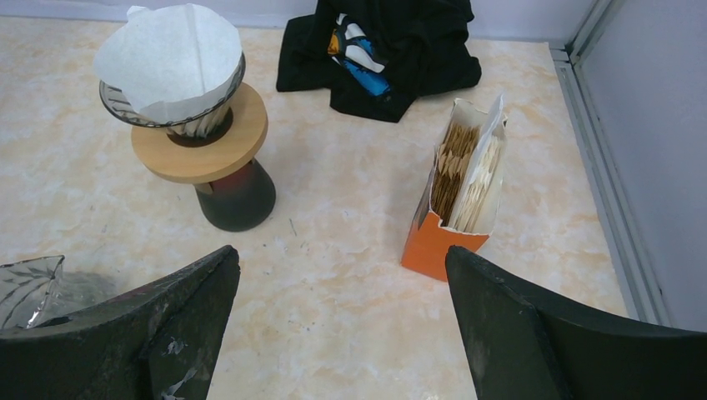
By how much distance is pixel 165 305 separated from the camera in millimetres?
89

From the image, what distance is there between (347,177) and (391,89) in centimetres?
14.7

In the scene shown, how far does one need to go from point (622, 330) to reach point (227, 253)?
0.388 feet

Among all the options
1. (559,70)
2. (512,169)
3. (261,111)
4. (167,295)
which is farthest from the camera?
(559,70)

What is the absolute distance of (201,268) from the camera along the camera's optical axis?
4.42 inches

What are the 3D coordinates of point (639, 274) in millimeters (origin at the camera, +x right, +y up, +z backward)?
(343, -86, -427)

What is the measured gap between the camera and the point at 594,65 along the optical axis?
603 mm

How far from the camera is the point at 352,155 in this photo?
0.484m

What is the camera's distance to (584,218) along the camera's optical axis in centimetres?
43.9

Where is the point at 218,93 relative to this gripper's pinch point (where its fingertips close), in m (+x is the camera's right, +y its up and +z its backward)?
(-0.093, 0.098, -0.109)

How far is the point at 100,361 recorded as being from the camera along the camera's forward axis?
0.215 ft

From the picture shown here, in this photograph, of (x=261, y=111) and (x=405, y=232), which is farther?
(x=405, y=232)

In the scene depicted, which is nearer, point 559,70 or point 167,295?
point 167,295

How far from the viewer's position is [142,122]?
0.815ft

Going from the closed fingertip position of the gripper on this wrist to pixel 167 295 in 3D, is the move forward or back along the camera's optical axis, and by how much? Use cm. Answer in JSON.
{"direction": "back", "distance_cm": 5.8}

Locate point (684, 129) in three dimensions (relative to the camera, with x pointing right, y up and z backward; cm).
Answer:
(39.3, 8.7, -42.4)

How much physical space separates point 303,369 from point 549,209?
0.345 metres

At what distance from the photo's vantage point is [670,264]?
0.432 meters

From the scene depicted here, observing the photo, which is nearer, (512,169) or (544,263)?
(544,263)

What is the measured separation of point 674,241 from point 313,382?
0.452 meters

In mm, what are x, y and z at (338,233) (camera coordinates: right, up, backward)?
(-18, -37, -428)

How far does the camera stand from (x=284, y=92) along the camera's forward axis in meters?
0.542

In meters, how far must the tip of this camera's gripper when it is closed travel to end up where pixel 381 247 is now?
0.275

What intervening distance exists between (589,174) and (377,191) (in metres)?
0.296

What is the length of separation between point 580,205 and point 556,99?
18.3cm

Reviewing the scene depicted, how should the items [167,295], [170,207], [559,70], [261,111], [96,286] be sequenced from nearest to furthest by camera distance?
1. [167,295]
2. [261,111]
3. [96,286]
4. [170,207]
5. [559,70]

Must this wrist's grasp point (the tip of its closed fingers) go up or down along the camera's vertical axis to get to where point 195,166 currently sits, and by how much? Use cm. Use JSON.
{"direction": "up", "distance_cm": 5.1}
